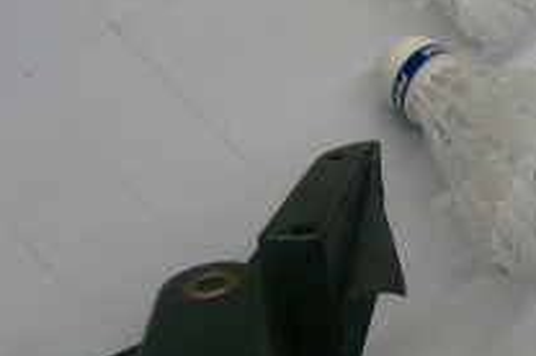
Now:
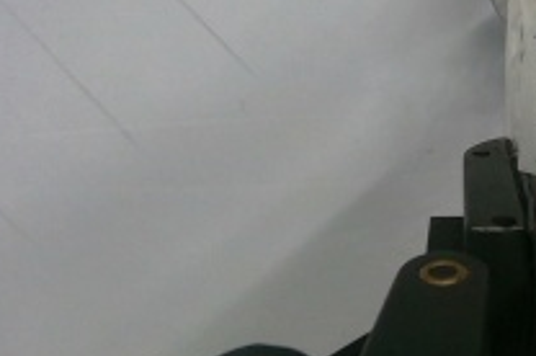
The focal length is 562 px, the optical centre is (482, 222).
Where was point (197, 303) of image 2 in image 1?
hidden
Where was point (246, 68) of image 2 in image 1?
[253, 167]
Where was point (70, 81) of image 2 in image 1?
[118, 178]
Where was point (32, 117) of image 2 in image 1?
[86, 205]
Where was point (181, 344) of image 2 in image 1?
out of view
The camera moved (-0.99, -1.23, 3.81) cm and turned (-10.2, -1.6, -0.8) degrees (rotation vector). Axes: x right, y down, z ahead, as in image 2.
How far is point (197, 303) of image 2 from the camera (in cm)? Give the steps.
Match in image 1: hidden, so can't triangulate
Depth ~ 12.3 cm
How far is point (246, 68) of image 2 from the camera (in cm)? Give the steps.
Match in image 1: (253, 167)
Lens distortion: small
With the camera's turn undone = (253, 167) rotated by (10.2, 1.6, 0.8) degrees = (265, 61)
Disparity in x = 265 - 246 = 19 px
Pixels from centre = 265 - 482 = -217 px
Depth = (focal length * move right - pixels from centre * move ahead) / disparity = (562 * (-0.99) - (-217) * 3.81) / 19 = (-556.38 - (-826.77)) / 19 = 270.39 / 19 = 14.2 cm
